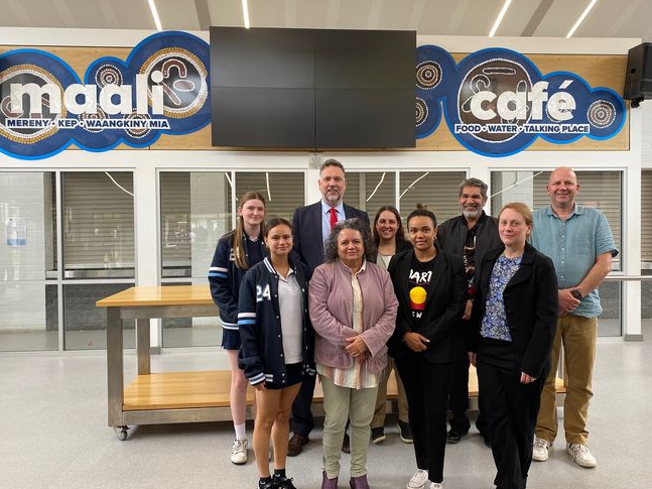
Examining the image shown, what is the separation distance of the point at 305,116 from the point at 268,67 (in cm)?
71

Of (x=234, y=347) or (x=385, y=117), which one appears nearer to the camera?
(x=234, y=347)

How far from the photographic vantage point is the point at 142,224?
225 inches

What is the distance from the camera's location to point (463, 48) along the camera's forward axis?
19.2 feet

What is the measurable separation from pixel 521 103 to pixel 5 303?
701cm

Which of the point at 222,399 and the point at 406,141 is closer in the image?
the point at 222,399

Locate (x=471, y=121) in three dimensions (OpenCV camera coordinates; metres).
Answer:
(1.87, -1.58, 5.91)

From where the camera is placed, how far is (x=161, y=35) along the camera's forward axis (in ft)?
18.2

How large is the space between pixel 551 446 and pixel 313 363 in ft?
5.88

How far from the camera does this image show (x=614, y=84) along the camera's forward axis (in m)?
6.01

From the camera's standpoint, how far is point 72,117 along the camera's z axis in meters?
5.55

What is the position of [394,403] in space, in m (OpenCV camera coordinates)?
(0.50, 1.17, 3.39)

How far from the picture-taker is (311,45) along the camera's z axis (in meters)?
5.37

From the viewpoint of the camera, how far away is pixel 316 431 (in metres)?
3.45

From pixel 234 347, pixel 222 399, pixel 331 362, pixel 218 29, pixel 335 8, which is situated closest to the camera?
pixel 331 362

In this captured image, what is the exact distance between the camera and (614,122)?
6.03 meters

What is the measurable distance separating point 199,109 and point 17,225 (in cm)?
271

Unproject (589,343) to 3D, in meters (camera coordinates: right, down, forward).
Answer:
(1.63, 0.61, 2.86)

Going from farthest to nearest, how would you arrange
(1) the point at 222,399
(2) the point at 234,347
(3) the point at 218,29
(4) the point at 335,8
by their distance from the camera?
1. (4) the point at 335,8
2. (3) the point at 218,29
3. (1) the point at 222,399
4. (2) the point at 234,347

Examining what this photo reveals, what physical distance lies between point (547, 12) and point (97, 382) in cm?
784

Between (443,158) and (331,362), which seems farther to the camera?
(443,158)

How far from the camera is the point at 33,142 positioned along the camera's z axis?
5527 mm

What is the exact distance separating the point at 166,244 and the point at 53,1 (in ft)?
12.9
